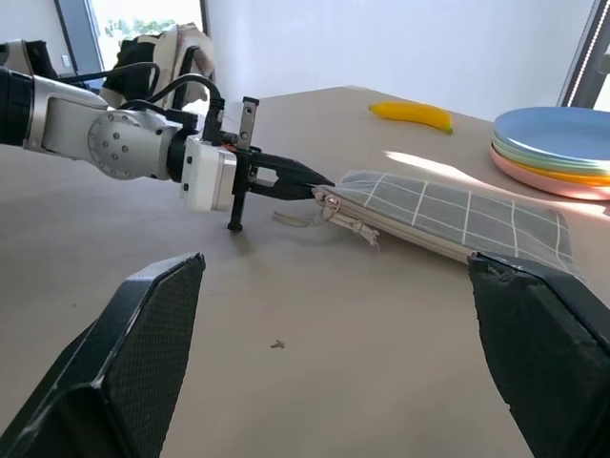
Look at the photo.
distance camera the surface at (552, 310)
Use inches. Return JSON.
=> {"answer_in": 2.6}
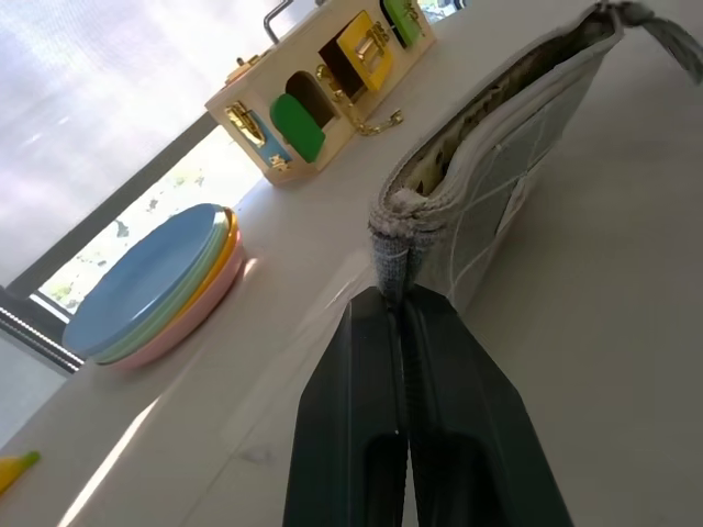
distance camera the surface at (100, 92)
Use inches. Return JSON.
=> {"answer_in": 27.6}
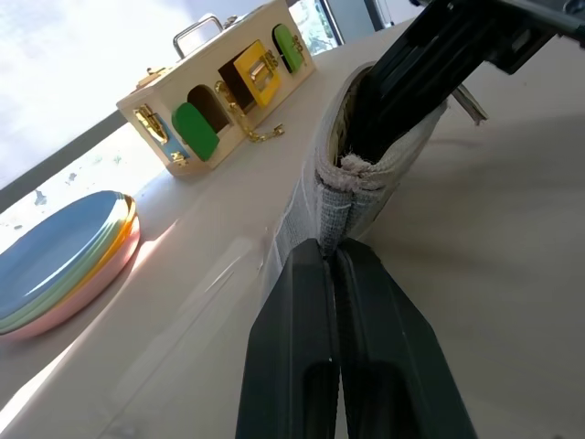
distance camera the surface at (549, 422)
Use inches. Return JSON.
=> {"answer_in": 4.5}
